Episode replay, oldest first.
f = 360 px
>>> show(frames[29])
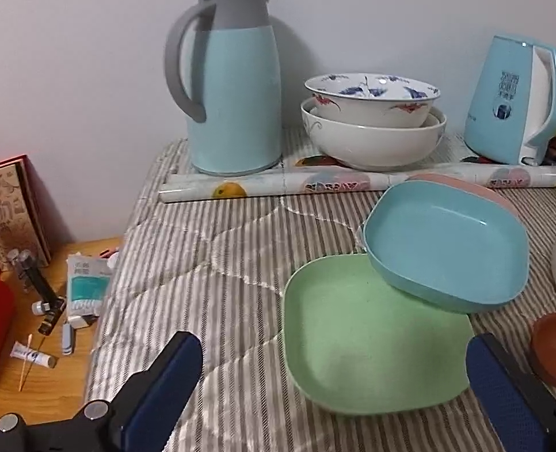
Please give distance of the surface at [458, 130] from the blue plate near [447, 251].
roughly 0.390 m
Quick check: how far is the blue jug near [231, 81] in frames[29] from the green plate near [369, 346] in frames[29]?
roughly 0.313 m
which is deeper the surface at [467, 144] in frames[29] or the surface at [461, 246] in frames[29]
the surface at [467, 144] in frames[29]
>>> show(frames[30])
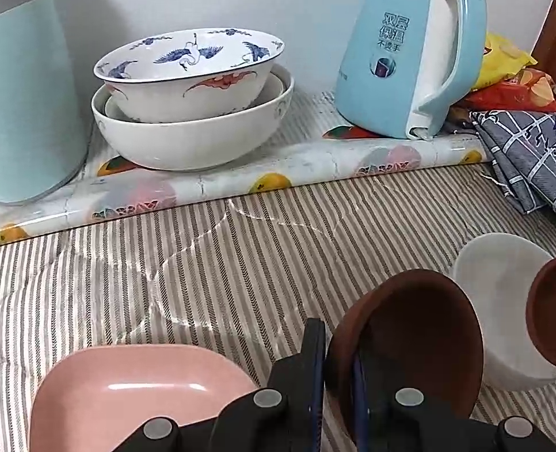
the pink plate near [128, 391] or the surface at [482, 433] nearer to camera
the surface at [482, 433]
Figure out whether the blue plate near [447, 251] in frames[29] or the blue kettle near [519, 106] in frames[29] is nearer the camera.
the blue plate
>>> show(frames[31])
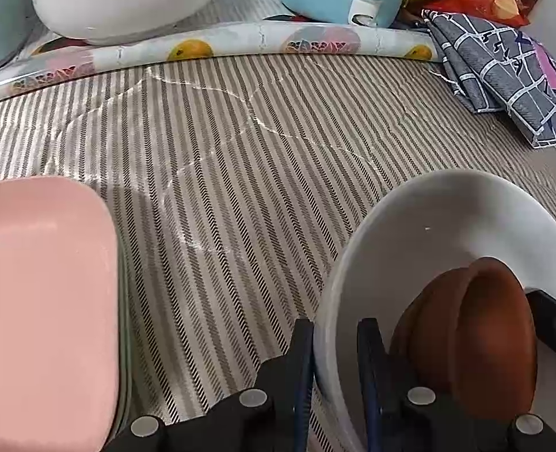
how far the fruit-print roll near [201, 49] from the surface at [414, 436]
roughly 0.299 m
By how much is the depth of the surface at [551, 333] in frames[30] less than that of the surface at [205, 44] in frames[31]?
0.111 m
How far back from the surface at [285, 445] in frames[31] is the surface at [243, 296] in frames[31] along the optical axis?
roughly 0.116 m
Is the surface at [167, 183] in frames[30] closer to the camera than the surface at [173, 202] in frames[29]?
yes
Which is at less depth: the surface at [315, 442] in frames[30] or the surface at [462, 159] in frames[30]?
the surface at [315, 442] in frames[30]
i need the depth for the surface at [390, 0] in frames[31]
roughly 0.320 m
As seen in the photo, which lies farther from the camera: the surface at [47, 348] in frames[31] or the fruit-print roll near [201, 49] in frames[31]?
the fruit-print roll near [201, 49] in frames[31]
